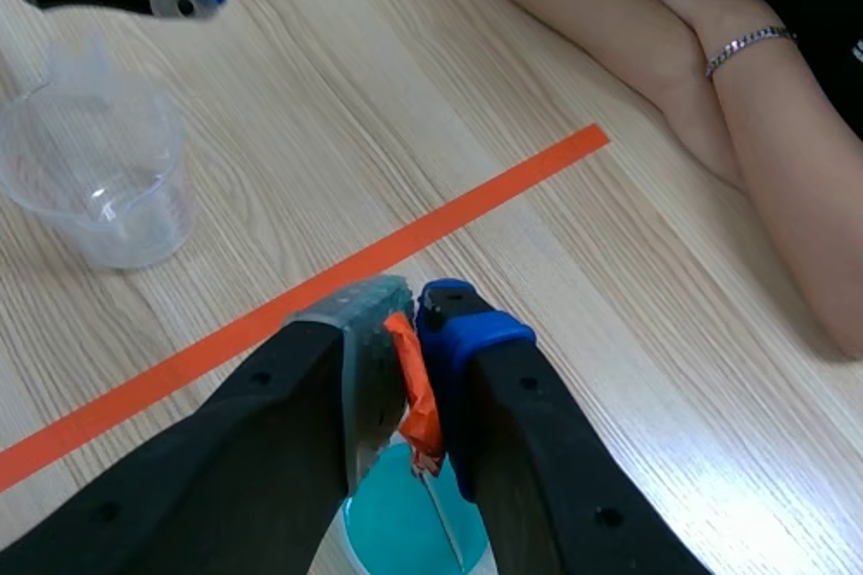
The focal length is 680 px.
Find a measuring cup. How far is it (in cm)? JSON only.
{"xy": [83, 149], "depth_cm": 41.0}
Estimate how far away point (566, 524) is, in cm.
6.6
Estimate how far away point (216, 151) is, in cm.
45.9
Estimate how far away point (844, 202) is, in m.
0.428
